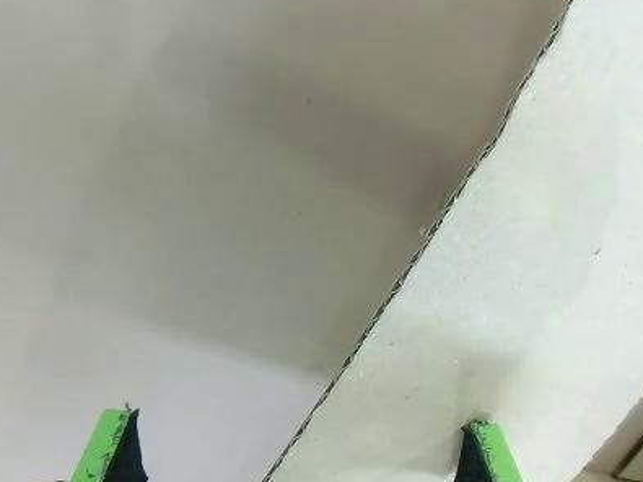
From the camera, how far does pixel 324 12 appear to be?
0.202 metres

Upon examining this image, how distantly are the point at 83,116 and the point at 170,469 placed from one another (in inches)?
7.08

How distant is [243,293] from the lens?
9.54 inches

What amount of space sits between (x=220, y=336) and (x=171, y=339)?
0.069 ft

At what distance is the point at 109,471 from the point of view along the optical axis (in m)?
0.111

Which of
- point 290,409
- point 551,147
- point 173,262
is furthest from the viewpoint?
point 290,409

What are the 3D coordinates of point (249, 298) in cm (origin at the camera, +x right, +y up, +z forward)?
(-3.0, -2.4, 24.4)

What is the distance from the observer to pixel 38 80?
0.602 feet

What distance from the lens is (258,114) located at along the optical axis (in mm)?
212

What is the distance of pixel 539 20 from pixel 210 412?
0.228 metres

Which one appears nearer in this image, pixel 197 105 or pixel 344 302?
pixel 197 105

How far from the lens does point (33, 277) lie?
0.212 meters

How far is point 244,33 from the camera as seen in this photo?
0.198 meters

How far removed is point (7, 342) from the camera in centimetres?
22.1

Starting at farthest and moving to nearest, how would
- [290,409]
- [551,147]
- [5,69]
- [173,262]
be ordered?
[290,409], [173,262], [5,69], [551,147]

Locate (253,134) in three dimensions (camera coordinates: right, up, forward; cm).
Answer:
(-2.5, 3.9, 21.5)

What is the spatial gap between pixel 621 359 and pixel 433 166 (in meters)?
0.118

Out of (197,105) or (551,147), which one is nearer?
(551,147)

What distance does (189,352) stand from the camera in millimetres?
247

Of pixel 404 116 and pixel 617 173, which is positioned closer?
pixel 617 173

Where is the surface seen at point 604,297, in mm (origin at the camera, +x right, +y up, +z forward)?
(68, -12, 130)

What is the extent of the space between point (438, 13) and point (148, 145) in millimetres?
120
